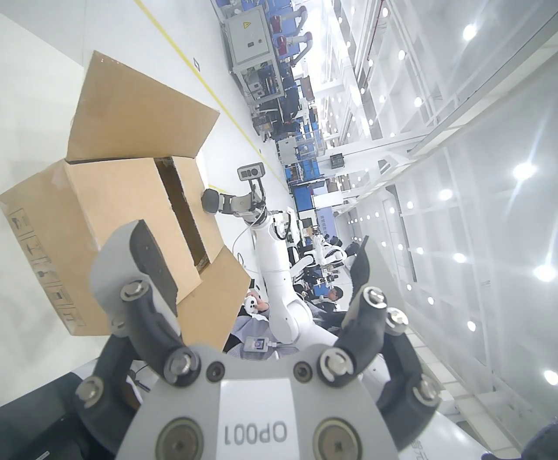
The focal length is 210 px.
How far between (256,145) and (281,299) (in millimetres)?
4781

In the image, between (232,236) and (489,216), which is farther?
(489,216)

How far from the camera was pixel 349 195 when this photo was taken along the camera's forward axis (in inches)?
291.34

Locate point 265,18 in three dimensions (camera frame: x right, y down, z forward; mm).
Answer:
(19, -3949, 3738)

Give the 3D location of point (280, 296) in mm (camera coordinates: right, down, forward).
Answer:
(42, 186, 556)

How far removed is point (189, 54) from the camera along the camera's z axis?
94.38 inches

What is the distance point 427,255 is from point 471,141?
2.94 metres

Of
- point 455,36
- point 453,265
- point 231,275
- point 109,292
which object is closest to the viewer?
point 109,292

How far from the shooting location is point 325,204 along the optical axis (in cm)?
746.0

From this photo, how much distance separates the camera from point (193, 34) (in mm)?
2585

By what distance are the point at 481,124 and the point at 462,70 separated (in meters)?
1.10

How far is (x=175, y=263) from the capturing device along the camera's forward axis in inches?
14.04

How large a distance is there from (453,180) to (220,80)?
5.23 metres

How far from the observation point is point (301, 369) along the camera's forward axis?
0.06 metres

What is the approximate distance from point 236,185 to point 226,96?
1.64 metres

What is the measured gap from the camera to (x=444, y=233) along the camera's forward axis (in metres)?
4.84

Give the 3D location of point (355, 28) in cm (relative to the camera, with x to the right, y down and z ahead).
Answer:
(240.9, -529.0, 518.9)

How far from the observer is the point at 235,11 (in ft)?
13.39

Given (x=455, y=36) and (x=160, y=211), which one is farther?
(x=455, y=36)

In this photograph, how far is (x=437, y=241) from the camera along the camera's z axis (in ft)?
16.71

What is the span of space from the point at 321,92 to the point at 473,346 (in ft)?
26.41

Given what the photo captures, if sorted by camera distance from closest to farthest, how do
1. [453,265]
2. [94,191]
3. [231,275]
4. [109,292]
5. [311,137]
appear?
[109,292]
[94,191]
[231,275]
[453,265]
[311,137]

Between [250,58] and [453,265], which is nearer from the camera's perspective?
[250,58]
